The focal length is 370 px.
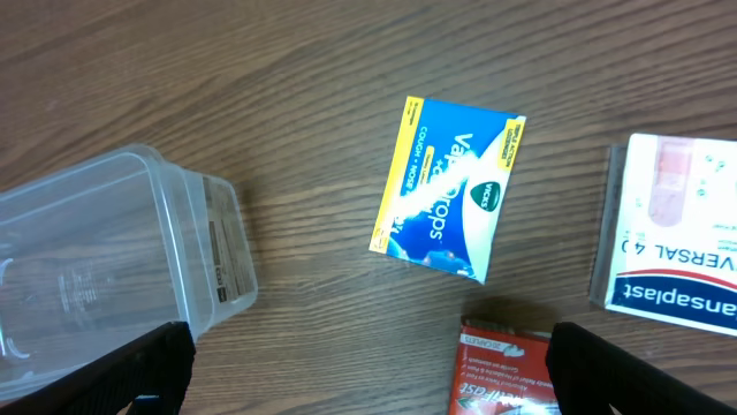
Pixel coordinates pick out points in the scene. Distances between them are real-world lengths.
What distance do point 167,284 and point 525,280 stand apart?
302mm

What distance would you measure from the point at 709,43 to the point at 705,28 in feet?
0.034

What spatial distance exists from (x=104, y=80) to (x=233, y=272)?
0.249m

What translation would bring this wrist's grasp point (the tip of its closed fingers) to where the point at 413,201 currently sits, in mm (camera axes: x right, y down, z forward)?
(33, -38, 161)

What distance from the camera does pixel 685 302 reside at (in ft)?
0.689

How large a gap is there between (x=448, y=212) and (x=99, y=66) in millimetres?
368

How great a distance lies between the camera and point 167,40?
34.7 centimetres

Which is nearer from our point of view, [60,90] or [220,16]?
[220,16]

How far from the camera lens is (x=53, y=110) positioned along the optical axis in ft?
1.240

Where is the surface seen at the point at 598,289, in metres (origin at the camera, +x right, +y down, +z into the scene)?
(0.151, 0.054, 0.240)

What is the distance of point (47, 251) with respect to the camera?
37.2 cm

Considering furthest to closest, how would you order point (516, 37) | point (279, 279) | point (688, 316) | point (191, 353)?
point (279, 279) → point (516, 37) → point (688, 316) → point (191, 353)

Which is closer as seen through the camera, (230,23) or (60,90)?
(230,23)

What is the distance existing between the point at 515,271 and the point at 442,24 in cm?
19.3

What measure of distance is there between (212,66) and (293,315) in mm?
230

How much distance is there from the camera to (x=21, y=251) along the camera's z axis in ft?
1.248

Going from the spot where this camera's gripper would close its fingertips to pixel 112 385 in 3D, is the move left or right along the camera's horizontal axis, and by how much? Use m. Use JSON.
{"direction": "left", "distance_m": 0.046}

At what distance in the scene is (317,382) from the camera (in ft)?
0.982

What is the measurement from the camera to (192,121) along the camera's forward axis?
0.337 m

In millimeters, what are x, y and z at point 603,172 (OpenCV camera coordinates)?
(164, -23, 255)

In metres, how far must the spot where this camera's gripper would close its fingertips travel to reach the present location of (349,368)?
0.219

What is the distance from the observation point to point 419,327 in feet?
0.923

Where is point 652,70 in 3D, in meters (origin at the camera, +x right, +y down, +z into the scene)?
(0.194, -0.091, 0.250)

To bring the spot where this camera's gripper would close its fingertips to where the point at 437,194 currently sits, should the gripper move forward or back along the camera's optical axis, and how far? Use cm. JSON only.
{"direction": "forward", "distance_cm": 15.7}

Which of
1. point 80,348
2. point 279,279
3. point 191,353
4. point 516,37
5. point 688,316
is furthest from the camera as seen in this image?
point 80,348

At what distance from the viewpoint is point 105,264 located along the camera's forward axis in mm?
354

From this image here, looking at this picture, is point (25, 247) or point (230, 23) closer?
point (230, 23)
